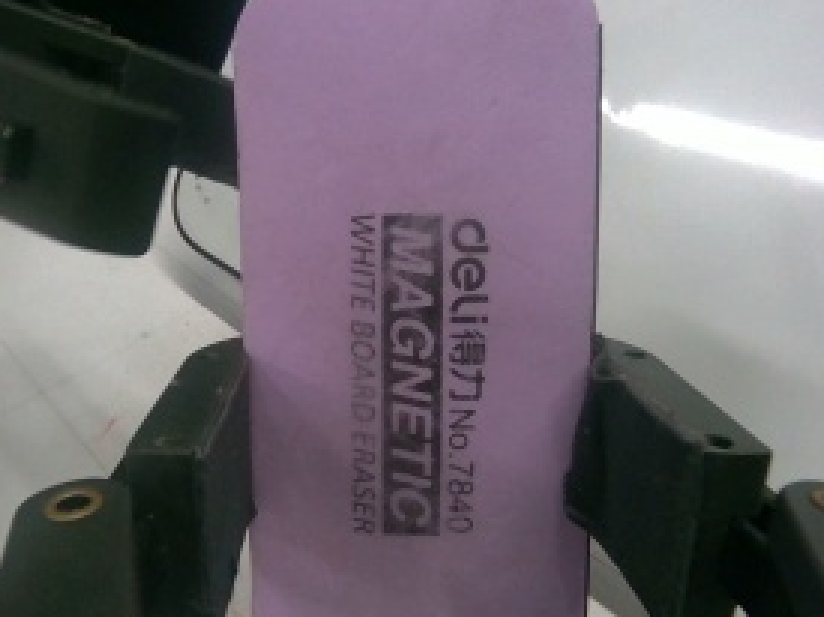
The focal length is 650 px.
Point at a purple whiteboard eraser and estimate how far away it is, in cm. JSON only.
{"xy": [414, 91], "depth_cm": 8.7}
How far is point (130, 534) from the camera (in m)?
0.065
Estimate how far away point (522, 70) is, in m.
0.085
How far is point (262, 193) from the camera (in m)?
0.092
